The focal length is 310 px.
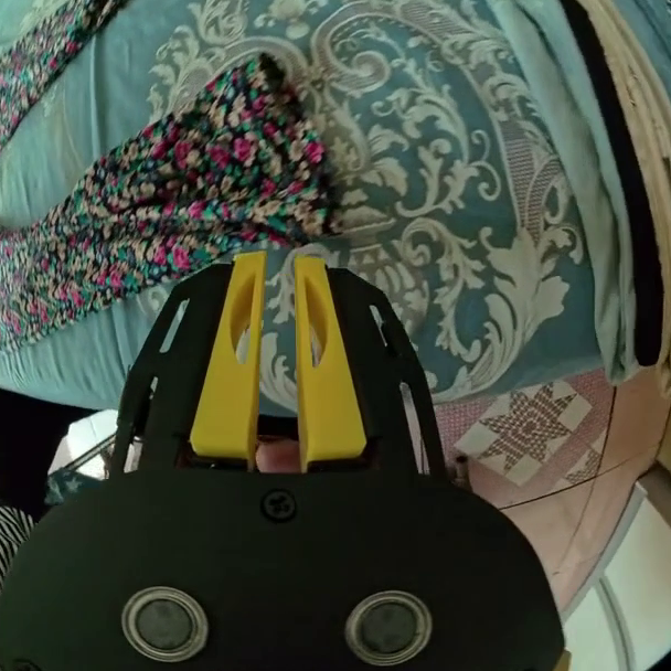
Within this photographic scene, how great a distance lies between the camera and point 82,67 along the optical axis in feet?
0.731

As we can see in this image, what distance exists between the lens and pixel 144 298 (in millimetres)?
292

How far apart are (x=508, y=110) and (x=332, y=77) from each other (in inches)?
6.47

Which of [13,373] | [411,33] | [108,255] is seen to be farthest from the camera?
[13,373]

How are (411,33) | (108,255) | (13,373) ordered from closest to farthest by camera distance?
(411,33)
(108,255)
(13,373)

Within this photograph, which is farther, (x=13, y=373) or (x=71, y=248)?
(x=13, y=373)

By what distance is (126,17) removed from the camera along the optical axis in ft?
0.646

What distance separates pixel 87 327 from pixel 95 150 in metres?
0.233

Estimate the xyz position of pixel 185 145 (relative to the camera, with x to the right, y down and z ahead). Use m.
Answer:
(-0.136, -0.174, 0.226)

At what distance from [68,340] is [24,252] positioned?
0.167m

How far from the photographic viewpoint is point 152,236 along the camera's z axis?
10.35 inches

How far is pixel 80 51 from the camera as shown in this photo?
213 mm

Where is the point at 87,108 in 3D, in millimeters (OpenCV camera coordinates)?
(-323, -289, 241)

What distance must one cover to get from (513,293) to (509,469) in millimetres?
1106

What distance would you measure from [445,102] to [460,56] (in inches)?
2.20

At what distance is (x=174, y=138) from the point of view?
22.3cm

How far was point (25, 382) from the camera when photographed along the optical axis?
0.381m

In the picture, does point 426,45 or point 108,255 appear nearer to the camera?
point 426,45

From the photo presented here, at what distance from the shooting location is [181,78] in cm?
22.5

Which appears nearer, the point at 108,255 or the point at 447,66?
the point at 447,66

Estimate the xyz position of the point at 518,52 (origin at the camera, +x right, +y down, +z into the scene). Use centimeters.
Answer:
(18.3, -23.4, 17.7)

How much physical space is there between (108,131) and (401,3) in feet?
1.206

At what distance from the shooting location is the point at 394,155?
231mm
